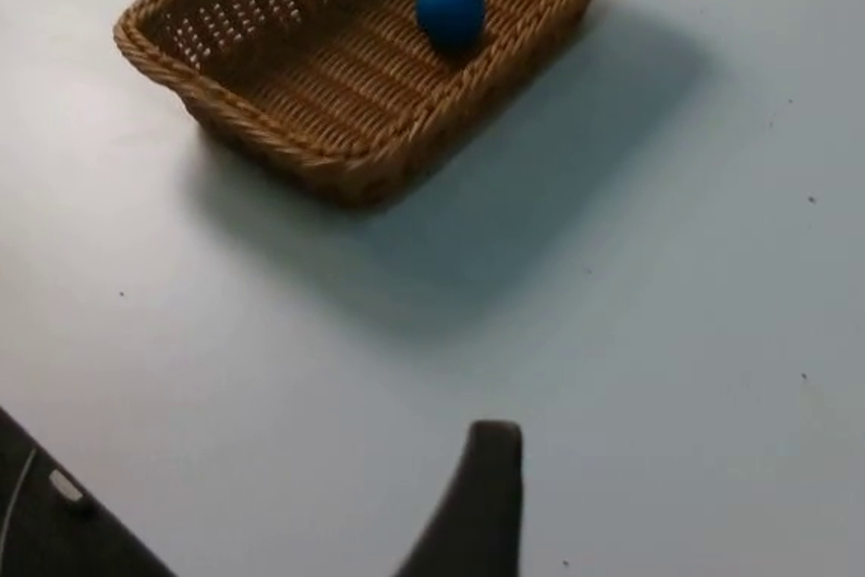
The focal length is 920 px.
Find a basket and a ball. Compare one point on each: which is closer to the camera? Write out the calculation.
Basket: pixel (241, 111), depth ≈ 47.6 cm
Ball: pixel (449, 11), depth ≈ 56.9 cm
Compare the depths: 47.6 < 56.9
Closer to the camera: basket
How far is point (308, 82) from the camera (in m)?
0.575
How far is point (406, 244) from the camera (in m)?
0.505
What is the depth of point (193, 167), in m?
0.539
